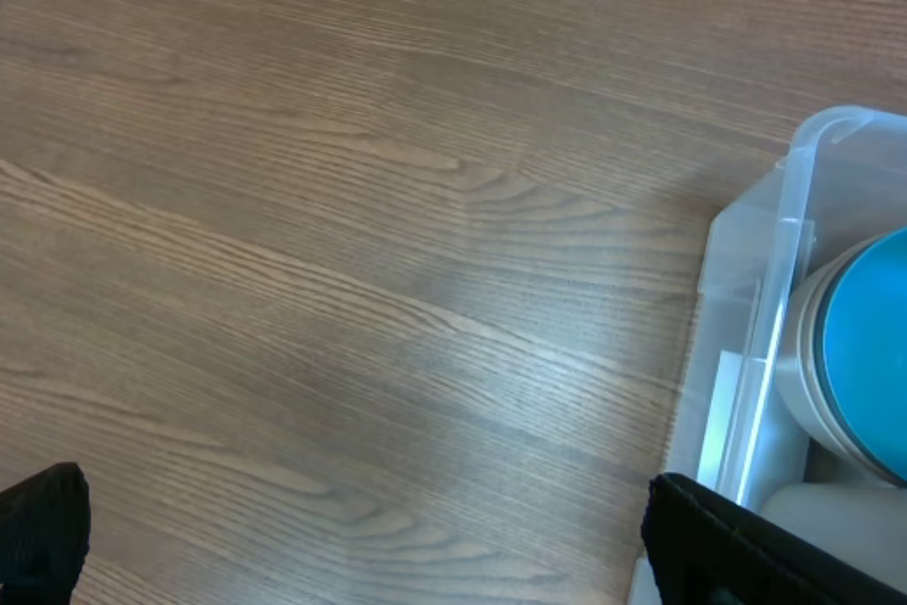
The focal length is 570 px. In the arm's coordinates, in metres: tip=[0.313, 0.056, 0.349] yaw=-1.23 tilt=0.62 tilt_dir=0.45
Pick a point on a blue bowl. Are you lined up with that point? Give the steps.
Blue bowl: at (872, 359)
Where the gripper would land, going straight down: (405, 409)
Error right in the picture ≈ 0.283 m
Error up in the picture ≈ 0.038 m
Picture right, in the arm's axes = (cos(yaw), sin(yaw)) = (cos(-1.23), sin(-1.23)) = (0.334, -0.942)
Picture up, in the arm's axes = (-sin(yaw), cos(yaw)) = (0.942, 0.334)
Move = error right * picture right + error up * picture up = 0.283 * (0.334, -0.942) + 0.038 * (0.942, 0.334) = (0.130, -0.254) m
New position = tip + move = (0.313, 0.056) + (0.130, -0.254) = (0.443, -0.198) m
Length of the move = sqrt(0.130^2 + (-0.254)^2) = 0.285 m
Lined up (within 0.02 m)? 0.285 >= 0.02, so no
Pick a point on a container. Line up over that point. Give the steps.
Container: at (843, 193)
Where the gripper would land, going straight down: (405, 409)
Error right in the picture ≈ 0.284 m
Error up in the picture ≈ 0.145 m
Picture right, in the arm's axes = (cos(yaw), sin(yaw)) = (cos(-1.23), sin(-1.23)) = (0.334, -0.942)
Picture up, in the arm's axes = (-sin(yaw), cos(yaw)) = (0.942, 0.334)
Move = error right * picture right + error up * picture up = 0.284 * (0.334, -0.942) + 0.145 * (0.942, 0.334) = (0.231, -0.219) m
New position = tip + move = (0.313, 0.056) + (0.231, -0.219) = (0.544, -0.163) m
Length of the move = sqrt(0.231^2 + (-0.219)^2) = 0.318 m
Lined up to begin with (within 0.02 m)? 0.318 >= 0.02, so no
